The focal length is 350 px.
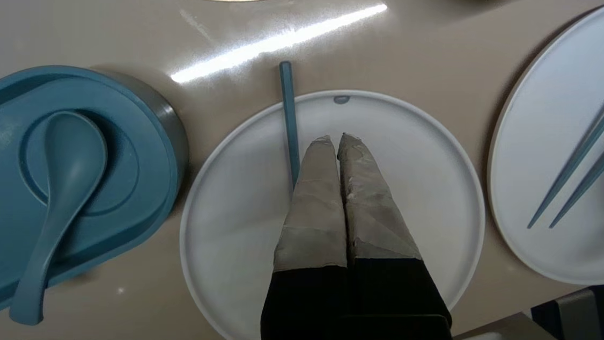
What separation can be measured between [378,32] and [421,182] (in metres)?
0.120

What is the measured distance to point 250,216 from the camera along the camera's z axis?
0.275 m

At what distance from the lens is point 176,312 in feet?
0.957

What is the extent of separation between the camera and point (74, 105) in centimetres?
21.7

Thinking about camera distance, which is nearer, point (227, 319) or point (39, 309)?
point (39, 309)

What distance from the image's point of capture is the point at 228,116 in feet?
0.832

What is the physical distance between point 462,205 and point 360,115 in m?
0.115

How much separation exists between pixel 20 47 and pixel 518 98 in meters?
0.353

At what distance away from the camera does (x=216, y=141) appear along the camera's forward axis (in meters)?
0.258

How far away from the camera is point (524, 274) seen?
314mm

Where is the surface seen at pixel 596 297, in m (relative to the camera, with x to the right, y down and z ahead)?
(0.342, 0.148, 0.400)

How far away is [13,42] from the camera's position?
22.8cm

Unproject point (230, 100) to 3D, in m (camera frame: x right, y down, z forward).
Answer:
(-0.051, -0.050, 0.251)

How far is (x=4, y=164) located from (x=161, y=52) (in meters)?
0.125

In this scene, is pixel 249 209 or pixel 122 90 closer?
pixel 122 90

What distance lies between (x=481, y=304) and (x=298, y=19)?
29.3 centimetres

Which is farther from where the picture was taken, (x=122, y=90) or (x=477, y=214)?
(x=477, y=214)

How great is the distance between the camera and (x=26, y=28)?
0.227 metres

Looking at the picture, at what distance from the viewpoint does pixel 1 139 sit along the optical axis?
224mm

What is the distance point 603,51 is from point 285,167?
0.255 m

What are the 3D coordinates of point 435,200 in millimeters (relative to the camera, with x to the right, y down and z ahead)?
(109, 25, 285)
